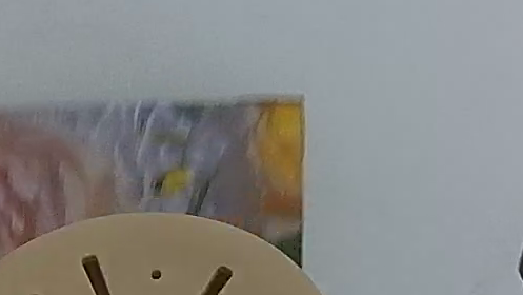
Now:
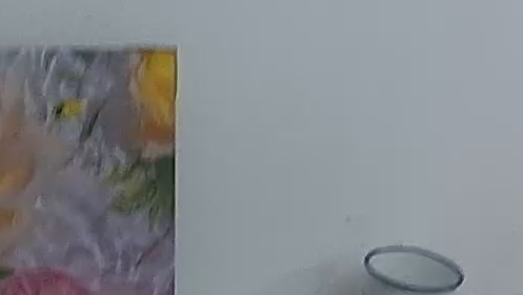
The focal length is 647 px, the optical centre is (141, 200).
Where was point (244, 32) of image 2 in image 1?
[376, 72]
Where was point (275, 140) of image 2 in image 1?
[407, 201]
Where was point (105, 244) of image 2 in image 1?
out of view
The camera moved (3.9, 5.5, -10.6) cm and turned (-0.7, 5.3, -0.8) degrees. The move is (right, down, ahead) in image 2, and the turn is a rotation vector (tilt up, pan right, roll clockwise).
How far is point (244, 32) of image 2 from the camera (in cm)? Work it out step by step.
In image 1: (376, 72)
Lens distortion: too large to triangulate
Depth by eye ~ 56.4 cm
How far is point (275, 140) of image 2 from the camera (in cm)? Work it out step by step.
In image 1: (407, 201)
Lens distortion: too large to triangulate
Depth by eye ~ 61.1 cm
